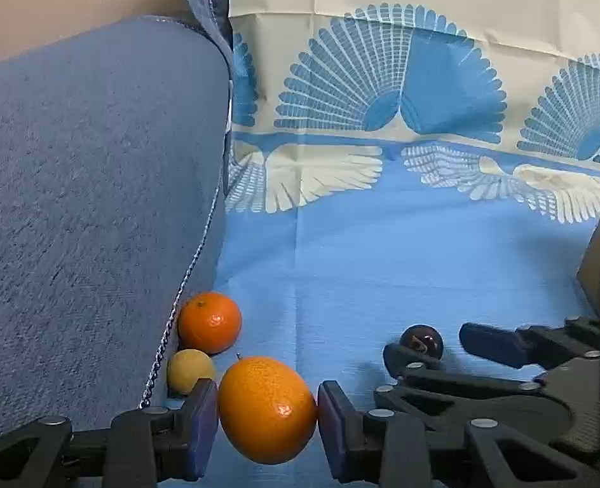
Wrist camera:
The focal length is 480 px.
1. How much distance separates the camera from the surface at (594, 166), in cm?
~55.7 centimeters.
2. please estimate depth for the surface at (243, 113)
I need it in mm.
~512 millimeters.
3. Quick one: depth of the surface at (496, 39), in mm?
~496 millimeters.
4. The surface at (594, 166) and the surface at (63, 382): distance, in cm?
~66.1 centimeters.
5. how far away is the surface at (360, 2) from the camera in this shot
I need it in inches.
~18.7 inches.
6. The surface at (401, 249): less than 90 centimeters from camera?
Yes.
